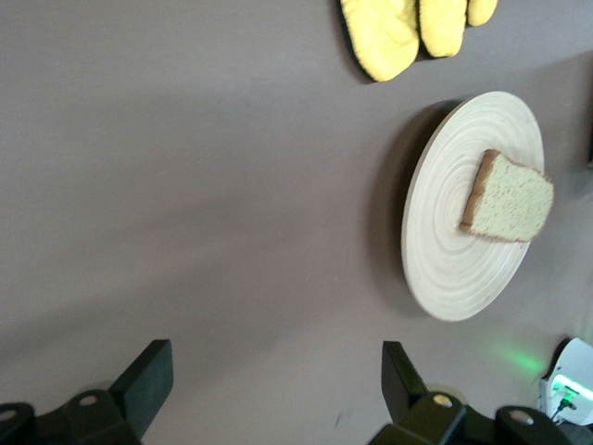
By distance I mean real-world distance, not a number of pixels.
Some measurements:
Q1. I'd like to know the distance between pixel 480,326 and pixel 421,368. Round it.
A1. 16 cm

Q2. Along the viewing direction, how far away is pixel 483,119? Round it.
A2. 44 cm

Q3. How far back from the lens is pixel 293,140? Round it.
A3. 34 cm

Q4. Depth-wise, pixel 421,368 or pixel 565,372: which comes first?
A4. pixel 421,368

